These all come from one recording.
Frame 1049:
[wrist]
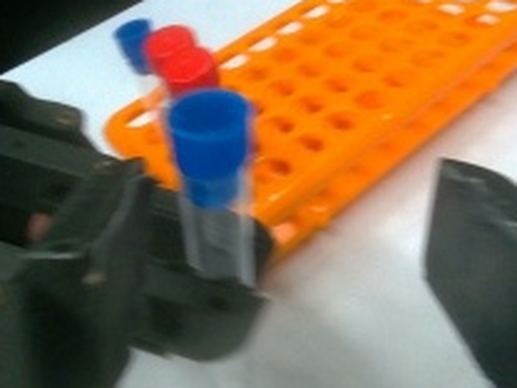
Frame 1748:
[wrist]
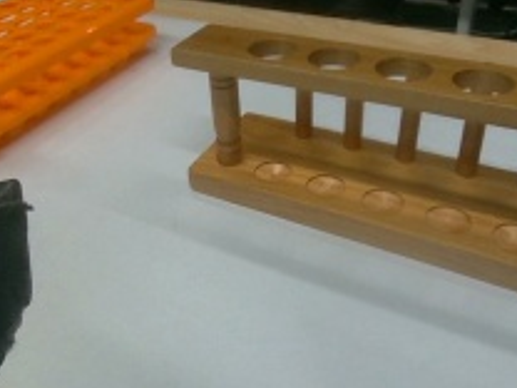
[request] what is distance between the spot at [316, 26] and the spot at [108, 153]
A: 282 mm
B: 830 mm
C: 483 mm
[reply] A
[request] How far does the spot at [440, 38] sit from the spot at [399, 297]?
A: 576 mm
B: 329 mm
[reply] B
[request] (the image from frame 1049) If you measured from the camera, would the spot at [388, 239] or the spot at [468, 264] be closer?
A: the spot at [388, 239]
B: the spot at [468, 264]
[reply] B
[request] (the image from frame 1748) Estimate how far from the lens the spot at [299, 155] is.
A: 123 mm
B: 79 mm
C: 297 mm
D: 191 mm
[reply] C
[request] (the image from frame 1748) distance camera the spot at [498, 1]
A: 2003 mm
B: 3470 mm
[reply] A
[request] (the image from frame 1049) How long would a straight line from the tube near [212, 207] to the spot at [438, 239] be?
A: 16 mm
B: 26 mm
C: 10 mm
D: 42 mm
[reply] D
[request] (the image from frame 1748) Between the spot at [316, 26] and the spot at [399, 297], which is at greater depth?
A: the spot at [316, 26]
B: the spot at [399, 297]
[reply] A
